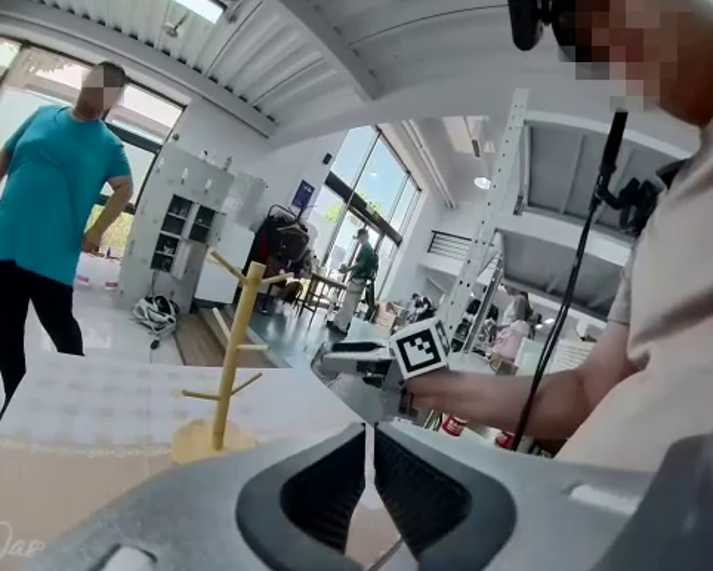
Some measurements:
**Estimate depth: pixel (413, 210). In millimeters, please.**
About 6261 millimeters.

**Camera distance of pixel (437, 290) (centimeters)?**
Maybe 642.3 centimeters.

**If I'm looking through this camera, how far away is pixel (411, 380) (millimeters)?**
It's 294 millimeters away.

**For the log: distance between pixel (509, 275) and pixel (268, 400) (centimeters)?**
Estimated: 113.1 centimeters.

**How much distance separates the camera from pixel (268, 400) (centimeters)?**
The camera is 53.9 centimeters from pixel (268, 400).

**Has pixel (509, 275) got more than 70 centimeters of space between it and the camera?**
Yes.

